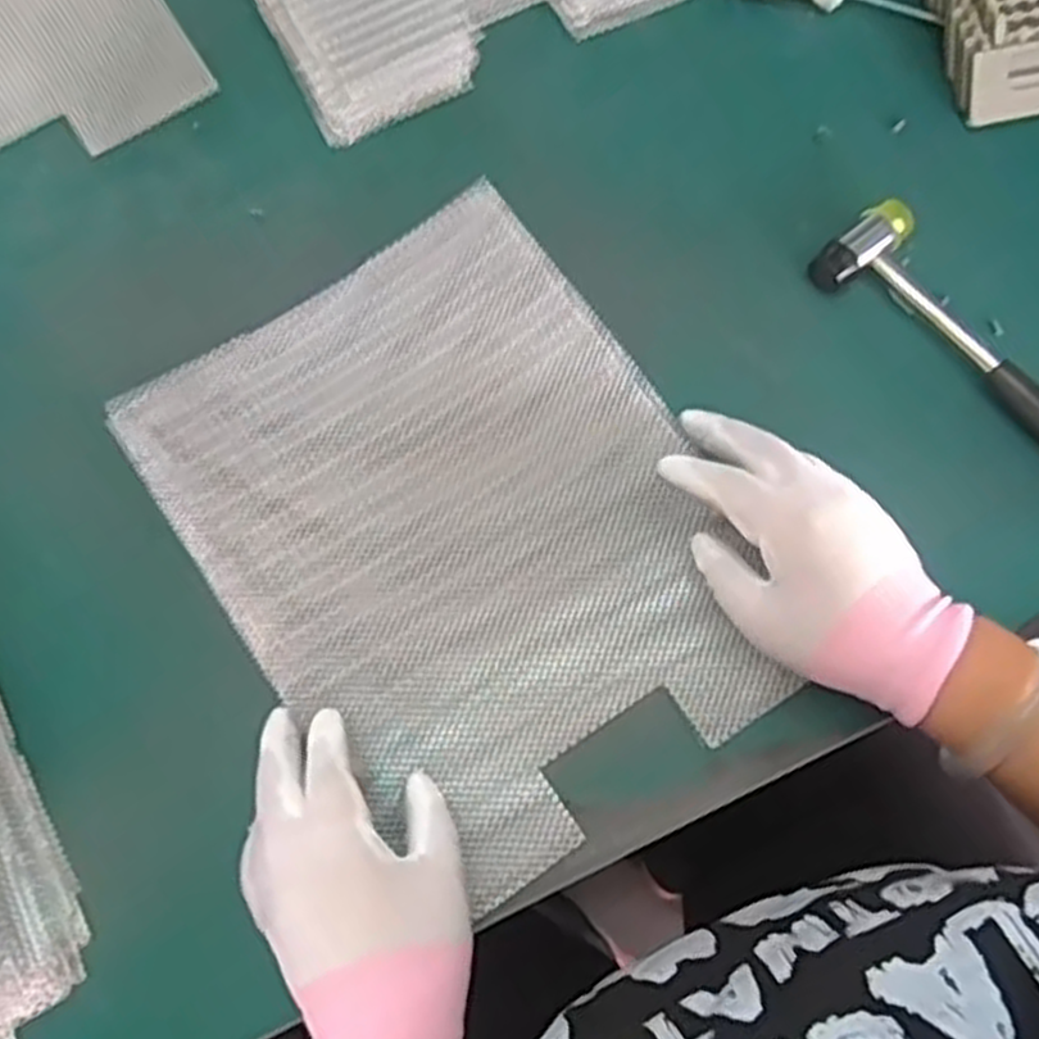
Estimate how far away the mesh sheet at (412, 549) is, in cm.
52.3
